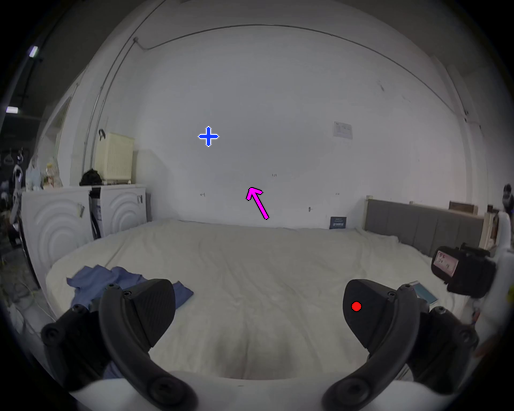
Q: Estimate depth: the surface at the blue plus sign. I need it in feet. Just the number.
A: 4.2
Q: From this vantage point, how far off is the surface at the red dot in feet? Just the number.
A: 0.2
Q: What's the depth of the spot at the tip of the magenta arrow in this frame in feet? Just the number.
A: 4.4
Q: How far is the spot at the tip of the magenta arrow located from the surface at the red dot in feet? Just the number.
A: 4.2
